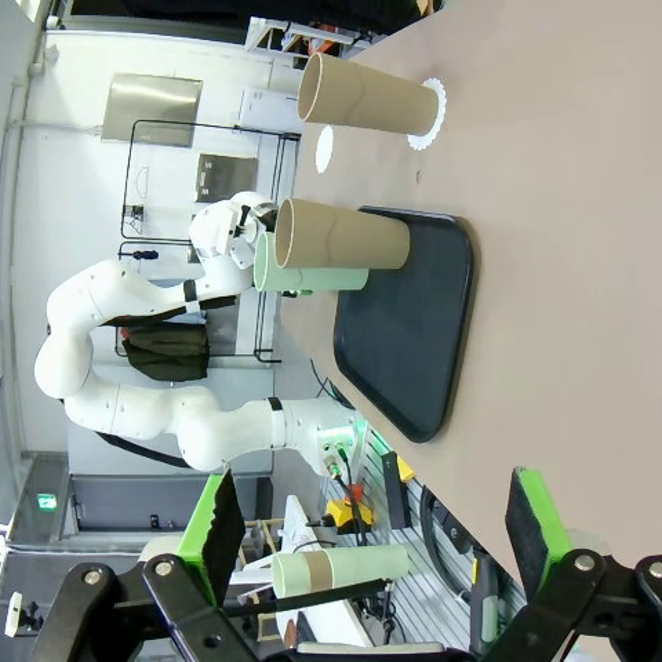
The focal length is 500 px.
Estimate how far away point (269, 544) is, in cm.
344.6
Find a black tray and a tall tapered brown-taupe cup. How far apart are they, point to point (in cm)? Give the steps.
Black tray: at (399, 327), depth ≈ 64.6 cm
Tall tapered brown-taupe cup: at (344, 93), depth ≈ 50.7 cm
Difference in the image plane ≈ 26.6 cm
Depth difference = 64.6 - 50.7 = 13.9 cm
Straight-line distance = √(difference in the image plane² + depth difference²) = √(26.6² + 13.9²) = 30.0 cm
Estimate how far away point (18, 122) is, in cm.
307.1
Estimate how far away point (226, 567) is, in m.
0.106
